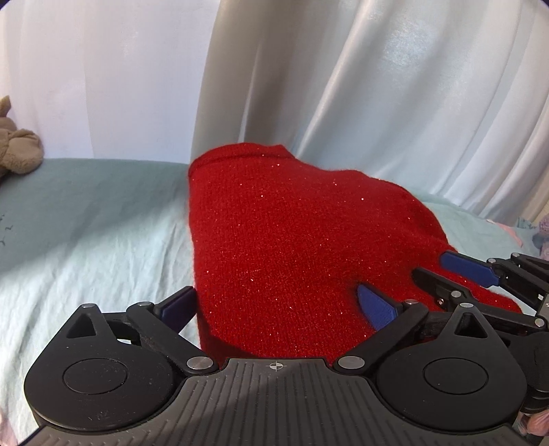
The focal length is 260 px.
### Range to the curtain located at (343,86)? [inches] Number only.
12.7

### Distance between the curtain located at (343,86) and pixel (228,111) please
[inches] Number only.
6.7

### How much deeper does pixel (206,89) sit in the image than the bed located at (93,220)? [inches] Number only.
2.7

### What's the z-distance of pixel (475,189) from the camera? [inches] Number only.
18.7

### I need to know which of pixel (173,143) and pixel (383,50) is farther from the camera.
pixel (173,143)

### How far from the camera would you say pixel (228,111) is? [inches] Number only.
13.3

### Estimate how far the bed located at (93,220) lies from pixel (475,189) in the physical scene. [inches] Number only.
28.7

